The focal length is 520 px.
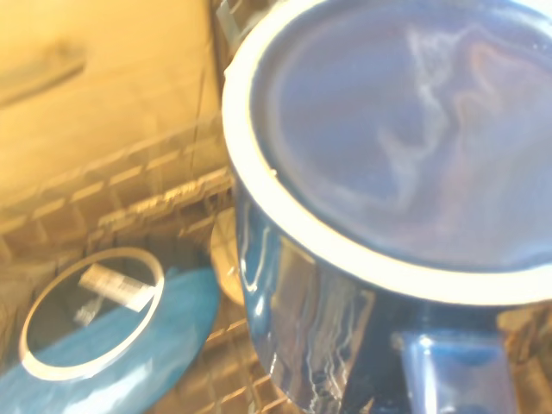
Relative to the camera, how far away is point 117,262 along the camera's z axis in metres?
0.471

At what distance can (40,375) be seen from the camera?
40.2 centimetres

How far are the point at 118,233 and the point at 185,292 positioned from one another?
0.127 m

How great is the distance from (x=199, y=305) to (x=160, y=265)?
6.1 cm

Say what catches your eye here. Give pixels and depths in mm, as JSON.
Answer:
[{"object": "blue plate", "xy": [111, 337], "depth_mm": 408}]

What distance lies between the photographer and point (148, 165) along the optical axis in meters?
0.452

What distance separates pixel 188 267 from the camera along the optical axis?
1.477 ft

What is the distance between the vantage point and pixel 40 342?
426mm

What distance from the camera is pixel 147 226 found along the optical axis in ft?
1.707

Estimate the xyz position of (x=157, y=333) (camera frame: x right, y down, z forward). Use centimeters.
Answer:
(-9.8, 9.6, 40.2)

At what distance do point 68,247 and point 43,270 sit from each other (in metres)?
0.030

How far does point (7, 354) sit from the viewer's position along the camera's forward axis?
43.2 centimetres

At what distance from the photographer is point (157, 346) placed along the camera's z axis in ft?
1.296

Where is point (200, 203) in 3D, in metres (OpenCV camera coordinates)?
(-0.085, -0.007, 0.527)

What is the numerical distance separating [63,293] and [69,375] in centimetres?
9.0
